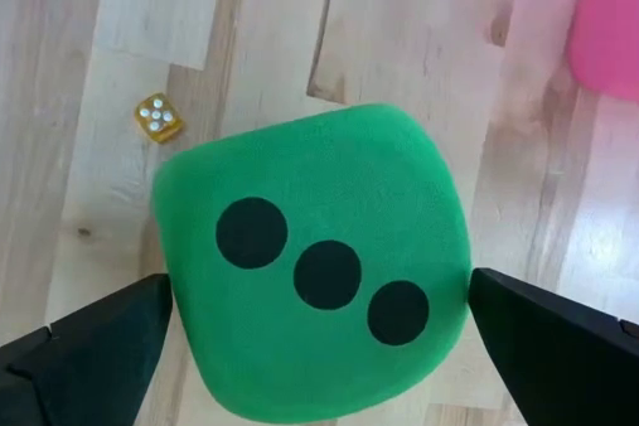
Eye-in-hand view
(1) From this photo, how wide is the tiny yellow die (cm)? Number only.
Solution: 1.5
